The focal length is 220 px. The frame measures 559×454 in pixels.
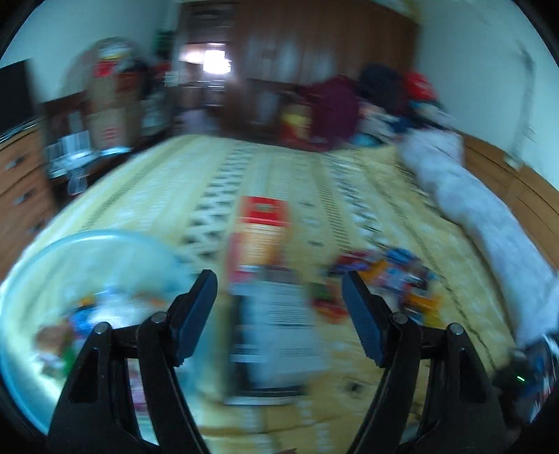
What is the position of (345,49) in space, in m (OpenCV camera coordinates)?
(0.662, -1.648, 1.471)

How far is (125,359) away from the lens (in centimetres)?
5.6

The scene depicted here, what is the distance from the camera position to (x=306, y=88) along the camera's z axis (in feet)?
4.983

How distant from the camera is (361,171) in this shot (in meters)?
1.169

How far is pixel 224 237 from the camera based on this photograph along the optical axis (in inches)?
21.10

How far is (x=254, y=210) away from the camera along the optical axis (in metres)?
0.387

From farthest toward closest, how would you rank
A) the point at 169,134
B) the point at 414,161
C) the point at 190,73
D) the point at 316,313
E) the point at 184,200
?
the point at 190,73 > the point at 169,134 > the point at 414,161 > the point at 184,200 > the point at 316,313

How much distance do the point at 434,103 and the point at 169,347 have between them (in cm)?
204.8

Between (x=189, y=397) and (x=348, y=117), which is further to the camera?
(x=348, y=117)

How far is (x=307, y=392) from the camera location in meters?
0.257

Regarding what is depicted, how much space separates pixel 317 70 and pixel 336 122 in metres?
0.664

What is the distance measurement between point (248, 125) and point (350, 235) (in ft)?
5.549

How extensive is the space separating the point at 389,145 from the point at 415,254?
0.954m

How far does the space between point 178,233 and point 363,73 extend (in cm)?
201.0

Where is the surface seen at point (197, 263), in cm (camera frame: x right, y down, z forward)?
(-17.4, 9.1, 44.7)

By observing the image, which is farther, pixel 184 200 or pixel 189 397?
pixel 184 200

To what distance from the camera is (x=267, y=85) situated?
1700 millimetres

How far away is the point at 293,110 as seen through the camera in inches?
61.87

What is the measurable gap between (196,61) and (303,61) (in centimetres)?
140.3

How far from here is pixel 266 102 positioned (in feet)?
5.914

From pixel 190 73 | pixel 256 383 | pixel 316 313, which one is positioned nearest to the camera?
pixel 256 383

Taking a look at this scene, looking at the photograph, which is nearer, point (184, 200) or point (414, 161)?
point (184, 200)

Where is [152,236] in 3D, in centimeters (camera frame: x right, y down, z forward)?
(-31.0, 3.4, 47.7)
